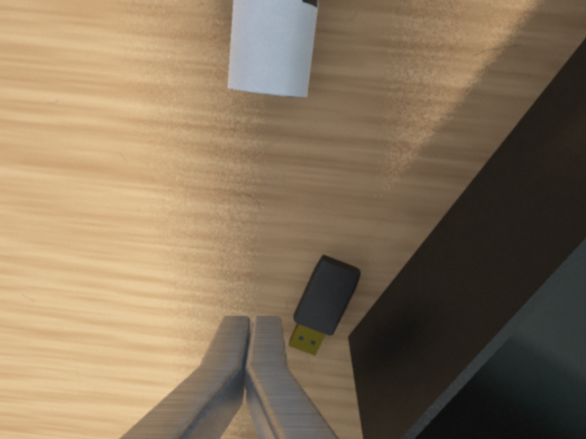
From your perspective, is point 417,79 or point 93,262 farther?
point 93,262

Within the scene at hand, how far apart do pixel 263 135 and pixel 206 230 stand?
0.044 m

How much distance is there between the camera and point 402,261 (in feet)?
0.557

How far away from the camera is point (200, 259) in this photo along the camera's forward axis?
0.567 ft

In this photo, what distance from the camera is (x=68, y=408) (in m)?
0.198

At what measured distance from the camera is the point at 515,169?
136 millimetres

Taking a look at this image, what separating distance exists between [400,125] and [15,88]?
0.141 meters

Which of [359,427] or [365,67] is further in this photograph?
[359,427]

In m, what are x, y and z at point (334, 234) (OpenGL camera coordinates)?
(0.016, -0.006, -0.167)

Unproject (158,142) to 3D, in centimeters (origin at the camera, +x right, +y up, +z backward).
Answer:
(-5.0, 2.9, -15.9)

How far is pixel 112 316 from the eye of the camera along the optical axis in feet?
0.599

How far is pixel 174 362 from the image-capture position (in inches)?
7.41

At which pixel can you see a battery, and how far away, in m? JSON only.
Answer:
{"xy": [272, 38], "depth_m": 0.123}

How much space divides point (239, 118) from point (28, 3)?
8.1 centimetres

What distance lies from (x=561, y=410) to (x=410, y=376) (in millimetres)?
107

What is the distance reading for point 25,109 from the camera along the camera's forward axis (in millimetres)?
157

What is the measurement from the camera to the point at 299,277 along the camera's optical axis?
0.174m

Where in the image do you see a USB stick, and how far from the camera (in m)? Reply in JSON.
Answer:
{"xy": [323, 303], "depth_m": 0.168}

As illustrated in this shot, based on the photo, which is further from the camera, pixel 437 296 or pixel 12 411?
pixel 12 411
